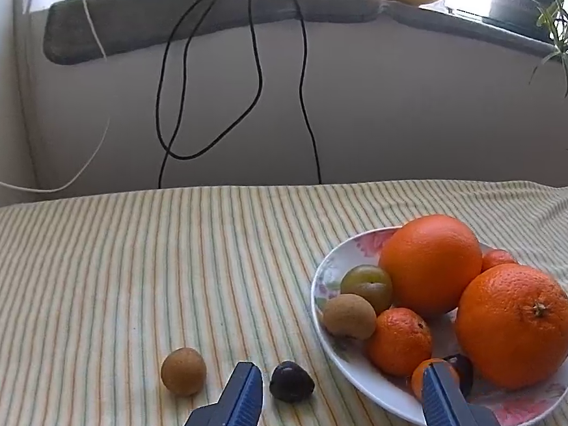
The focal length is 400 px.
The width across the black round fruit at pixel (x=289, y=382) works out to 0.9in.
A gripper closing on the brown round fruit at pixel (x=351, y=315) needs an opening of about 1.1in.
